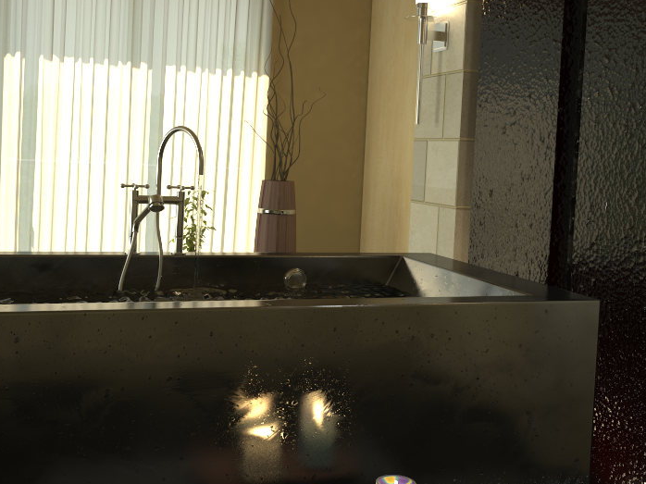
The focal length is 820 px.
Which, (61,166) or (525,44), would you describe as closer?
(525,44)

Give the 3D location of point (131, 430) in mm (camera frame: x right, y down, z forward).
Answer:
(-449, 442, 1965)

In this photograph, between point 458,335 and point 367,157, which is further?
point 367,157

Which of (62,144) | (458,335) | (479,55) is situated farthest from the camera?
(62,144)

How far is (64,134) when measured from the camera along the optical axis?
190 inches

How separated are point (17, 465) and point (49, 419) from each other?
0.12m

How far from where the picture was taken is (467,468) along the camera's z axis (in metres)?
2.30

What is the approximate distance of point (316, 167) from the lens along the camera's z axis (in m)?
5.42

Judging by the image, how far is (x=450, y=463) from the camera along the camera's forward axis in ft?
7.48

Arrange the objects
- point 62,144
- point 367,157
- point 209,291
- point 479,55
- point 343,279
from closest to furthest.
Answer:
point 209,291 → point 343,279 → point 479,55 → point 62,144 → point 367,157

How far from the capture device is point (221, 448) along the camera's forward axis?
205cm

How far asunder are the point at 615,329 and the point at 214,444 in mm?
1439

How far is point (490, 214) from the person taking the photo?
347 cm

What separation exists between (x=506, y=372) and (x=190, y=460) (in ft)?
2.94

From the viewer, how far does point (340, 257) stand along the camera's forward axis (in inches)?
124

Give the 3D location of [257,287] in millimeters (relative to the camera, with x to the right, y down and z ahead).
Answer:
(-238, 164, 3017)

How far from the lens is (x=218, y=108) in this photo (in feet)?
16.8

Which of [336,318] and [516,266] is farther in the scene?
[516,266]

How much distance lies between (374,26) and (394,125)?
2.55ft

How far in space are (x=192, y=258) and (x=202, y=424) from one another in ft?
3.36

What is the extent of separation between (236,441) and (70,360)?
17.9 inches

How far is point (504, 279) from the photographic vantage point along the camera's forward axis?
8.96 feet

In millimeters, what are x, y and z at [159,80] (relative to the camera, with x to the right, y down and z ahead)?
(-1000, -986, 4978)
